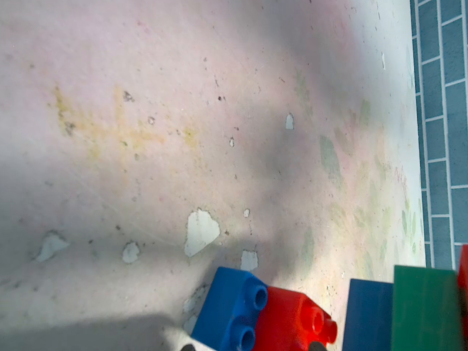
Operator: From the fingertips, how far forward (along the gripper axis) is the red lego brick at (294, 322)?
Robot: 0.7 cm
Operator: The green brick at (427, 334), left of the hand or right of it?
Robot: right
Operator: how to center the jaws on the red lego brick at (294, 322)? left or right, up or down, how much
Robot: right: 1.7 cm; up: 0.4 cm
Operator: Looking down the gripper's axis, how far ahead of the tips is the blue brick at (235, 302)?
Robot: 1.1 cm
Operator: How far back from the lens is the green brick at (427, 334)?
Robot: 8.2 cm
Operator: sideways offset the blue brick at (235, 302) vs gripper
Robot: left: 0.6 cm
